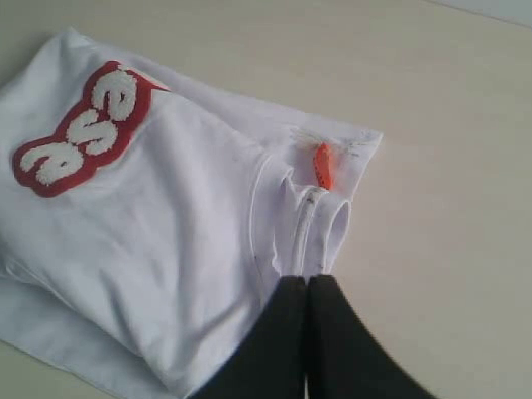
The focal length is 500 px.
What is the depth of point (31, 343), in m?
0.33
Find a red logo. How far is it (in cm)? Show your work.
Pixel: (93, 135)
Edges: (32, 188), (143, 77)
Span in pixels = sqrt((143 - 32)**2 + (188 - 77)**2) = 157 px
Actual span ~ 11.9 cm
Distance = focal length * actual span / span in pixels = 500 * 11.9 / 157 = 37.9 cm
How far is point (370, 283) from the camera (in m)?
0.35
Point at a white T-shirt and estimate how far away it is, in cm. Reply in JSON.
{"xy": [153, 196], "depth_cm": 36.7}
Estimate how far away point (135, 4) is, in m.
0.53
